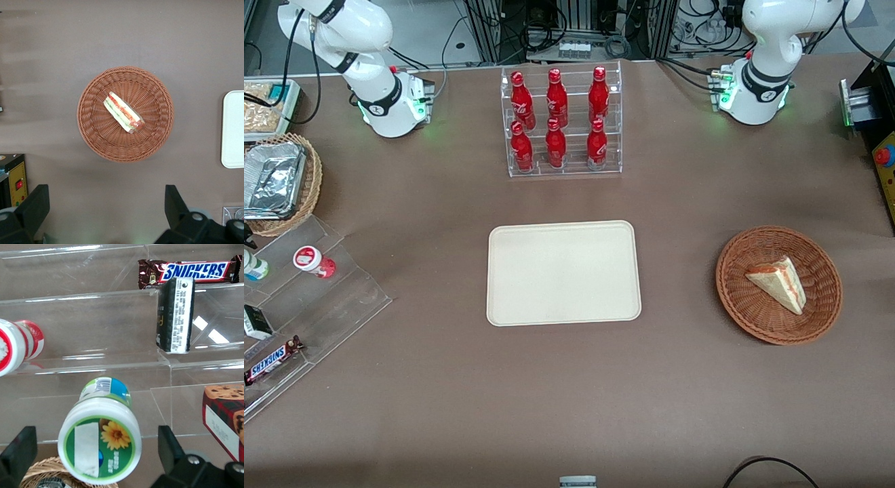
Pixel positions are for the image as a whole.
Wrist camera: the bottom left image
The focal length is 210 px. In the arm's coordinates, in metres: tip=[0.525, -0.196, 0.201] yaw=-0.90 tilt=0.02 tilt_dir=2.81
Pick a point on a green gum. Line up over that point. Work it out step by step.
Green gum: pixel (100, 436)
Where the gripper would land: (98, 428)
Offset right in the picture ~ 0.003 m
Offset up in the picture ~ 0.005 m (measured parallel to the ground, though from here the point appears below the landing spot)
Picture right, in the arm's axes = (cos(yaw), sin(yaw)) = (cos(-0.90), sin(-0.90)) = (0.622, -0.783)
Picture up, in the arm's axes = (-sin(yaw), cos(yaw)) = (0.783, 0.622)
Move = offset right * picture right + offset up * picture up = 0.003 * (0.622, -0.783) + 0.005 * (0.783, 0.622) = (0.006, 0.001) m
Target = tip + move = (0.525, -0.196) + (0.006, 0.001) = (0.531, -0.195) m
Length of the move = sqrt(0.006**2 + 0.001**2) = 0.006 m
Lined up already (within 0.02 m)? 0.006 < 0.02, so yes
